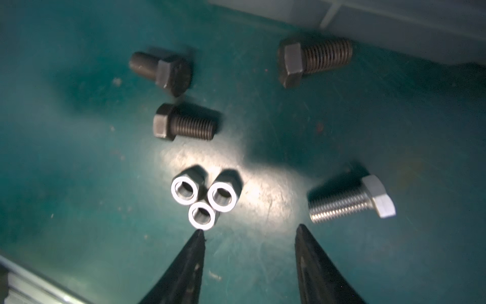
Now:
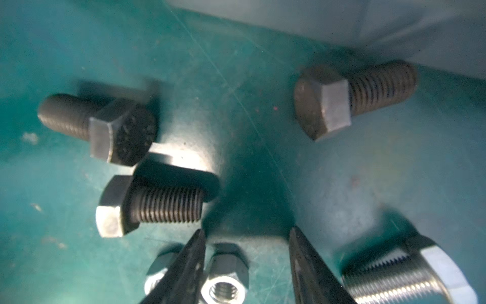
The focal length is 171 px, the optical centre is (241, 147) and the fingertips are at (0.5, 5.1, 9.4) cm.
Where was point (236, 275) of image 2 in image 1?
[231, 185]
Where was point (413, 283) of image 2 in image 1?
[356, 203]
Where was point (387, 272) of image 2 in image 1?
[339, 196]
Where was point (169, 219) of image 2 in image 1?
[193, 135]
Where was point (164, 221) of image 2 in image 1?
[190, 136]
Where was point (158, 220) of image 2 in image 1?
[187, 135]
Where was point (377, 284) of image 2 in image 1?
[331, 205]
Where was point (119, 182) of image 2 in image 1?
[166, 106]
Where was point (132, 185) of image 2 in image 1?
[173, 109]
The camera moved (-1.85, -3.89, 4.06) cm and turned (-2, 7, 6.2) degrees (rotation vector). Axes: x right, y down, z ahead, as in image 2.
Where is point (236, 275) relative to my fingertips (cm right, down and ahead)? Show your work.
In image 1: (231, 185)
Lens distortion: small
Corrected for the turn = (231, 185) rotated by (2, -7, -6.2) degrees = (214, 181)
Parallax in y = 181 - 275 = -94 px
Pixels from centre = 181 - 147 = 34 px
Depth = (focal length * move down - pixels from centre * move ahead) / parallax = (171 * (-3.89) - 34 * 4.06) / (-94) = (-665.19 - 138.04) / (-94) = -803.23 / (-94) = 8.5 cm
Right of the camera: about -0.2 cm
Down from the camera: about 6.0 cm
From the fingertips = (right, down, depth) - fingertips = (-0.2, 6.0, 8.5) - (0.5, 5.1, 9.4) = (-0.7, 0.9, -0.9) cm
If I closed now, would that point be between the fingertips? yes
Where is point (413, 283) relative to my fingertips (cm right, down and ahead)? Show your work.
In image 1: (356, 203)
Lens distortion: small
Corrected for the turn = (356, 203) rotated by (2, -7, -6.2) degrees = (331, 182)
Parallax in y = 182 - 283 = -101 px
Pixels from centre = 182 - 147 = 35 px
Depth = (focal length * move down - pixels from centre * move ahead) / parallax = (171 * (-3.89) - 35 * 4.06) / (-101) = (-665.19 - 142.1) / (-101) = -807.29 / (-101) = 8.0 cm
Right of the camera: about 8.1 cm
Down from the camera: about 6.0 cm
From the fingertips = (right, down, depth) - fingertips = (8.1, 6.0, 8.0) - (0.5, 5.1, 9.4) = (7.6, 0.9, -1.4) cm
If I closed now, would that point be between the fingertips? no
